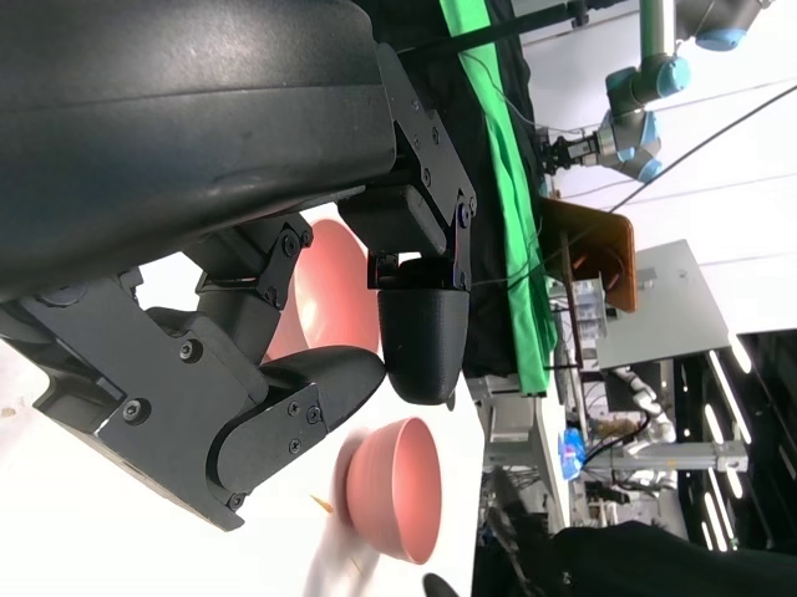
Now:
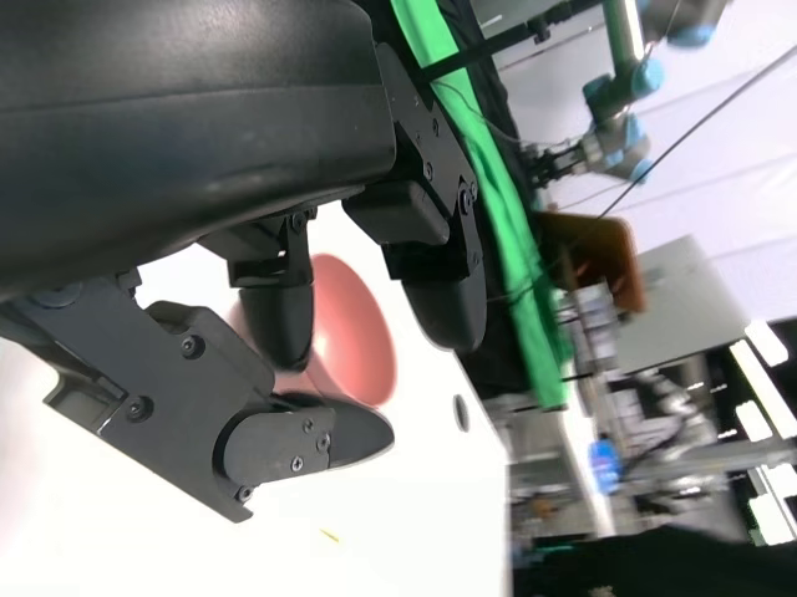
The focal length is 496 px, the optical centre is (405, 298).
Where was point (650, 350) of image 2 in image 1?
[632, 348]
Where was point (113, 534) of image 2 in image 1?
[122, 487]
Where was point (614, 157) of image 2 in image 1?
[626, 153]
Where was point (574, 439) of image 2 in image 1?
[548, 425]
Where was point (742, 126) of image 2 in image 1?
[755, 138]
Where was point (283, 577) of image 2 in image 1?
[274, 539]
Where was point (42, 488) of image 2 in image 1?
[59, 437]
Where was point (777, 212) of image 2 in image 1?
[773, 228]
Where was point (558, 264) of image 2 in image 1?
[558, 254]
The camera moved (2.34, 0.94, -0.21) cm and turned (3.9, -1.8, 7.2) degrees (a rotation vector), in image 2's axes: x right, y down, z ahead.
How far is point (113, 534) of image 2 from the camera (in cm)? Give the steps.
Same point in image 1: (122, 487)
Lens distortion: small
Corrected for the turn = (122, 487) rotated by (-3.9, 1.8, -7.2) degrees = (162, 557)
Disparity in x = 162 - 113 = 49 px
Pixels from centre = 162 - 405 = -243 px
Depth = (focal length × move right - pixels from centre × move ahead) / disparity = (496 × 2.34 - (-243) × (-0.21)) / 49 = (1160.64 - 51.03) / 49 = 1109.61 / 49 = 22.6 cm
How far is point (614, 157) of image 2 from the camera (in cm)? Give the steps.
Same point in image 1: (626, 153)
Lens distortion: small
Corrected for the turn = (626, 153) rotated by (-3.9, 1.8, -7.2) degrees = (623, 160)
Disparity in x = 623 - 614 = 9 px, too small to triangulate
Depth ≈ 137.0 cm
